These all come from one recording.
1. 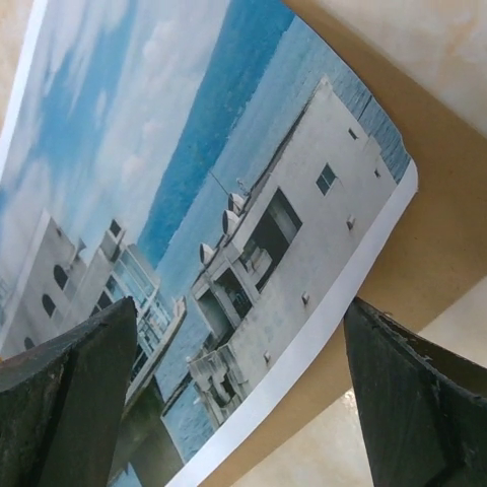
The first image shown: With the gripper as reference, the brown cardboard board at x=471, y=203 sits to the right.
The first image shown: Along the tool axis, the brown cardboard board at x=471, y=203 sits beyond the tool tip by 34 millimeters.
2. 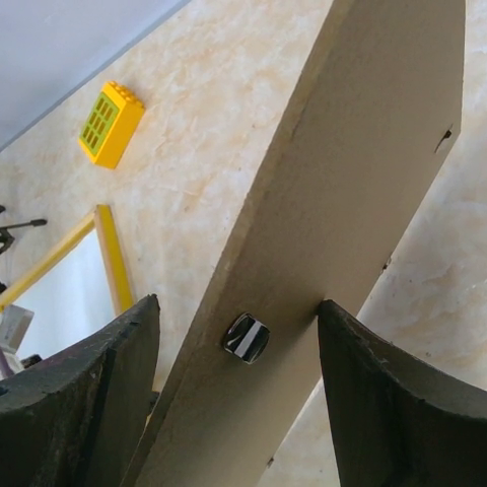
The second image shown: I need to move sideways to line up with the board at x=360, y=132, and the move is 35 millimeters right.
